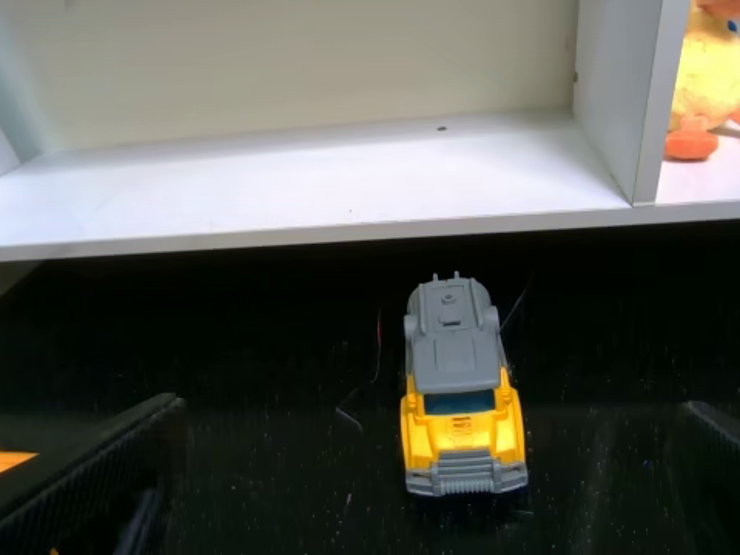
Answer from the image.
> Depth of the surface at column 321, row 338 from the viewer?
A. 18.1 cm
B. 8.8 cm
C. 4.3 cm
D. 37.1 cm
D.
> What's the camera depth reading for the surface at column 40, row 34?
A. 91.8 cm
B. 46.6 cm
B.
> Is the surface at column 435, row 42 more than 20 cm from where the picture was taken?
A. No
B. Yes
B.
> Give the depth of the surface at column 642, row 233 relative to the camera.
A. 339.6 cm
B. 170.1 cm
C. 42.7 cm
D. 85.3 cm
C.
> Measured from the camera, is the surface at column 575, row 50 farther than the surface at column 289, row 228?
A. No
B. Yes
B.
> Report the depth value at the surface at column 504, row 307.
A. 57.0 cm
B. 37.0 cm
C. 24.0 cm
B.
